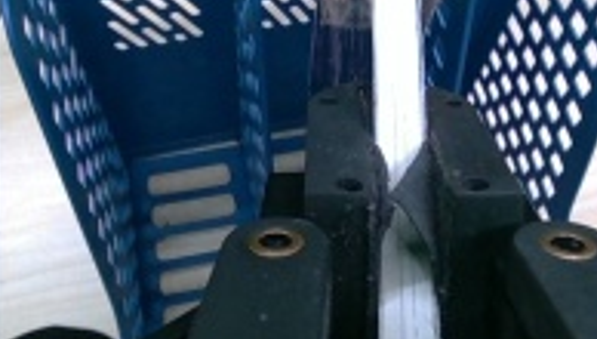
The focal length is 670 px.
Looking at this photo, what's the depth of point (60, 291)?

Approx. 45.6 centimeters.

Let me know the depth of point (47, 294).

Approx. 45.6 centimeters.

i need the depth for point (7, 322)

Approx. 44.8 centimeters.

Point (481, 50) is how far from point (93, 322)?

Approx. 31.0 centimeters.

